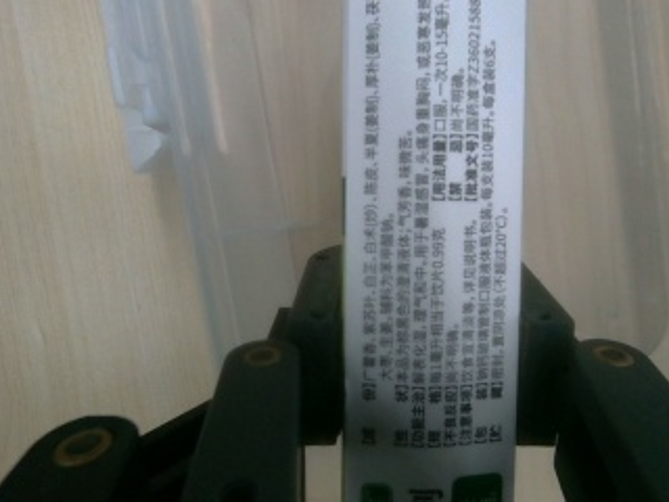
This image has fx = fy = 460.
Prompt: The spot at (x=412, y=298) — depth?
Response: 2.7 in

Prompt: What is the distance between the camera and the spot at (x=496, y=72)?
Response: 2.6 in

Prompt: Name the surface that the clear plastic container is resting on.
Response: A light wood-grain surface

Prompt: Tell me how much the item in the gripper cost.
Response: The photo doesn't show what it cost.

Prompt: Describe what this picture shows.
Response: A dark gripper holds a narrow white box printed with Chinese text above a light wooden surface, with a clear plastic container behind it.

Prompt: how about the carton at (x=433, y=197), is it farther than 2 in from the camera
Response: yes

